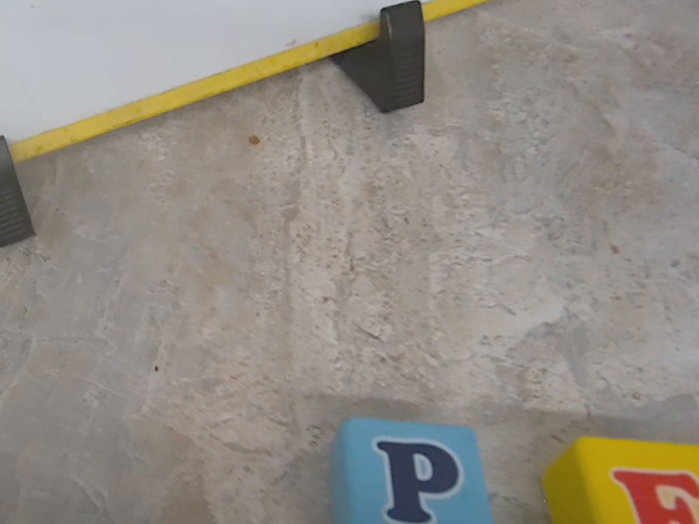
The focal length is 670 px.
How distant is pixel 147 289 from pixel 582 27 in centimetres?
18.3

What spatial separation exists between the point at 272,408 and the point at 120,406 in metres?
0.039

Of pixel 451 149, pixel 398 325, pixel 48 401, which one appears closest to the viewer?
pixel 48 401

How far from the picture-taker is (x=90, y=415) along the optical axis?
0.163m

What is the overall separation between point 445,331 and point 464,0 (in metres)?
0.119

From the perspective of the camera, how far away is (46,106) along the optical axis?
18.5cm

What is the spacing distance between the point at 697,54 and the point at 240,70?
15.4cm

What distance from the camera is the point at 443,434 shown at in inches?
6.35

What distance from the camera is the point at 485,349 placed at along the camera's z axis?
0.197m

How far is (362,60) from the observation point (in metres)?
0.244

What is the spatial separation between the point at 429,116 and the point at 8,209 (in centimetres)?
14.2

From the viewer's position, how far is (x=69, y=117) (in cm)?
19.0

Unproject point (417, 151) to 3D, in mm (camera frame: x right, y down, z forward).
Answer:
(19, -33, 234)

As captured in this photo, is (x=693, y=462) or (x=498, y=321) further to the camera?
(x=498, y=321)

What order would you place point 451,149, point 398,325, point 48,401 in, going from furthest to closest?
point 451,149 → point 398,325 → point 48,401

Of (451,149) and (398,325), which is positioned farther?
(451,149)

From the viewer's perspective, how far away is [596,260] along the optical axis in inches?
8.63

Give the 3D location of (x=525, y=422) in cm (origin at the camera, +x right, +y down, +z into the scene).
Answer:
(3.9, 3.7, 18.7)

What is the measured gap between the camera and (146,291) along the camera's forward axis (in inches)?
7.34

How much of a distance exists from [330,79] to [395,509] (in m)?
0.147

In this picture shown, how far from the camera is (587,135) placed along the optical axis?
0.810ft

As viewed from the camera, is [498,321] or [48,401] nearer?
[48,401]

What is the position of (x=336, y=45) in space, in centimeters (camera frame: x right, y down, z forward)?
(-0.6, -6.8, 23.4)
